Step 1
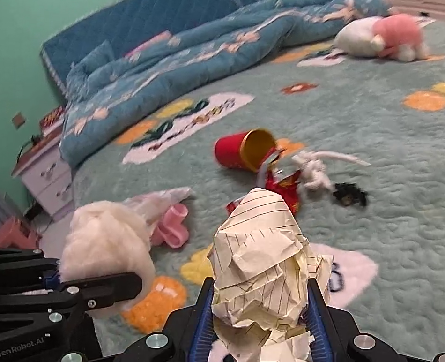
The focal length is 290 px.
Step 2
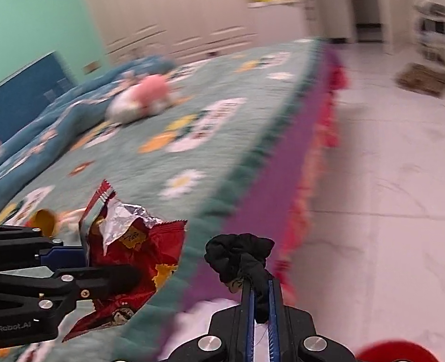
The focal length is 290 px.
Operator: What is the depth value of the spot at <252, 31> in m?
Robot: The spot at <252, 31> sits about 2.110 metres away.
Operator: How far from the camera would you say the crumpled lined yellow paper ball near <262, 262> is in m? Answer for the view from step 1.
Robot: Maybe 0.096 metres.
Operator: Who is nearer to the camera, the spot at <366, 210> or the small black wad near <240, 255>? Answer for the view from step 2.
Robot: I'd say the small black wad near <240, 255>.
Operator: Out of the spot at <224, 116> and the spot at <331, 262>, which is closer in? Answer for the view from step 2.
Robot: Pretty sure it's the spot at <224, 116>.
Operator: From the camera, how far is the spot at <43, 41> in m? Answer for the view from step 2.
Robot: I'd estimate 2.076 metres.
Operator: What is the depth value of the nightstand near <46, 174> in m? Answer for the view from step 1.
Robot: Maybe 1.550 metres.
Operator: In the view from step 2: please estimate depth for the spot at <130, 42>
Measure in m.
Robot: 2.568 metres or so.
